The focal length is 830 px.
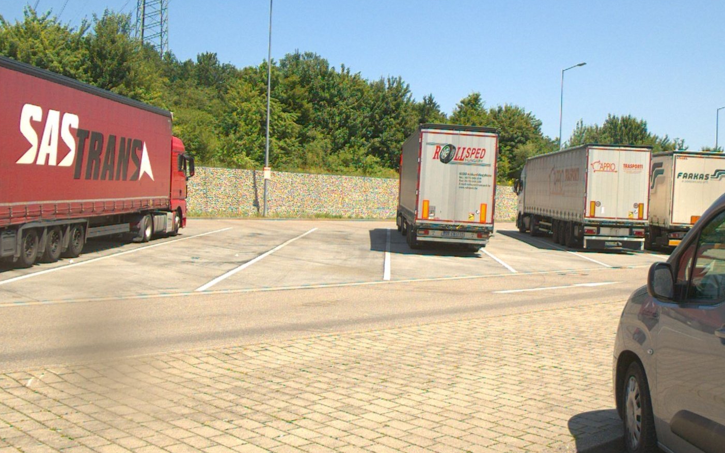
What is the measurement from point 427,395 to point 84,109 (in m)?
16.2

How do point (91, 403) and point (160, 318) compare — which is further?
point (160, 318)

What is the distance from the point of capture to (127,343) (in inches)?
365

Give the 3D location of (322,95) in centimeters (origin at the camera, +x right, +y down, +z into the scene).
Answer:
(-268, -853, 5702)

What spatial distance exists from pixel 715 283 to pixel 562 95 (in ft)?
218

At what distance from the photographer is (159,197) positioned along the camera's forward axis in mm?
27108

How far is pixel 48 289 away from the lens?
1494 centimetres

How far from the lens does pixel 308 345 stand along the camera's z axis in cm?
848

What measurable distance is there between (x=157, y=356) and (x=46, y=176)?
1205 centimetres

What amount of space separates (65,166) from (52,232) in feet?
4.95

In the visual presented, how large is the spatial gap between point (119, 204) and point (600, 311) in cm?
1526

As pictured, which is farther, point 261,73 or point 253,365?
point 261,73

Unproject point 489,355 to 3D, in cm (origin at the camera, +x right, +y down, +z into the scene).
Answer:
(126, 122, 823)

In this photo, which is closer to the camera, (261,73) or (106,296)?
(106,296)

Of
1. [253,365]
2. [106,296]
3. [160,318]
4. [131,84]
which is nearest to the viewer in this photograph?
[253,365]

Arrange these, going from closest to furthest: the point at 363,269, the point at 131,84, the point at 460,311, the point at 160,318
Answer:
the point at 160,318
the point at 460,311
the point at 363,269
the point at 131,84

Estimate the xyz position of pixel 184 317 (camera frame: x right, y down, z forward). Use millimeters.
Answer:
(-2441, 1191, 11616)

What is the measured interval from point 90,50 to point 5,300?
112 ft

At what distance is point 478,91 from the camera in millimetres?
69543

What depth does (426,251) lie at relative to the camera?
28309mm

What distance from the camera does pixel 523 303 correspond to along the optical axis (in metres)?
13.8

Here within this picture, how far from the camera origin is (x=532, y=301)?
14192mm

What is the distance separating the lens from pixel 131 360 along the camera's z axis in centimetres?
749
